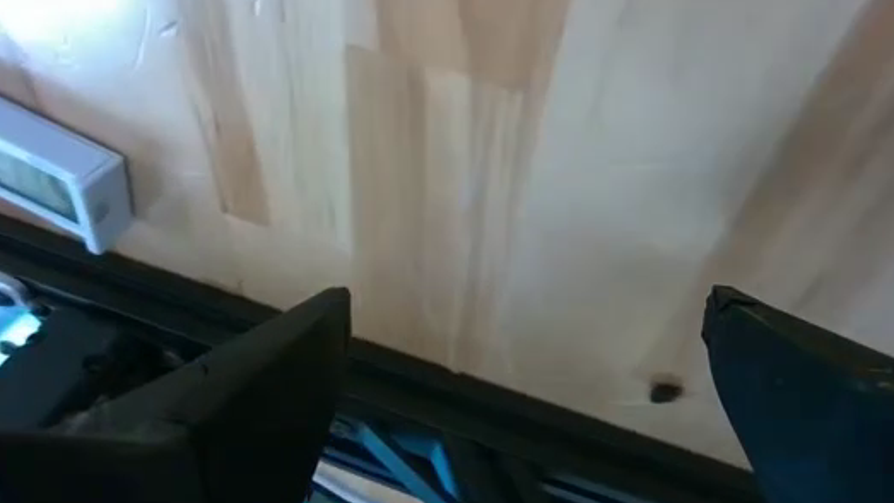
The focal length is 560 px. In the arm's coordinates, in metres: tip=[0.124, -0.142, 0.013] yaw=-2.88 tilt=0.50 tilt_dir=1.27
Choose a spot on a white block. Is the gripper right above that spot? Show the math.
White block: at (28, 175)
Spot straight below the gripper: (555, 208)
Offset right in the image ~ -0.156 m
Offset up in the image ~ -0.016 m (as if seen from straight overhead; perspective puts the point's pixel above the landing spot)
Image right, in the arm's axes = (cos(yaw), sin(yaw)) = (cos(-2.88), sin(-2.88)) = (-0.966, -0.259)
Image up, in the arm's axes = (-sin(yaw), cos(yaw)) = (0.259, -0.966)
Move = offset right * image right + offset up * image up = -0.156 * (-0.966, -0.259) + (-0.016) * (0.259, -0.966) = (0.147, 0.056) m
Goal = tip + move = (0.124, -0.142) + (0.147, 0.056) = (0.271, -0.086) m
Distance to move = sqrt(0.147**2 + 0.056**2) = 0.157 m
Lined up (within 0.02 m)? 0.157 >= 0.02, so no
